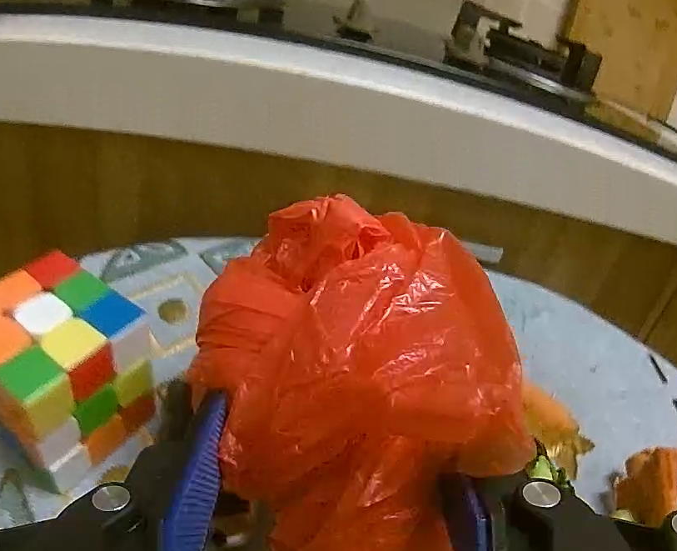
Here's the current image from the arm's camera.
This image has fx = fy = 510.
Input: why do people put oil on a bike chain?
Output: it cuts down friction and helps keep the chain from rusting.
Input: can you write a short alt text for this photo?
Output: a gripper holds a bunched-up plastic bag above a patterned table in a kitchen.
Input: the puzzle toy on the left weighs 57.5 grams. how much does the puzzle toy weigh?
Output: 57.5 grams
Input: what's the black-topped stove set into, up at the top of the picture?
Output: the pale-edged counter
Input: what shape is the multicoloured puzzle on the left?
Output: a cube
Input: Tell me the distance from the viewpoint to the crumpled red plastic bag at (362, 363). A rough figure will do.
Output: 4 in
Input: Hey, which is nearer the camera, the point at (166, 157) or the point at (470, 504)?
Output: the point at (470, 504)
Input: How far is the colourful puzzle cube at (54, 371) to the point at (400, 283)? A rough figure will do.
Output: 4 in
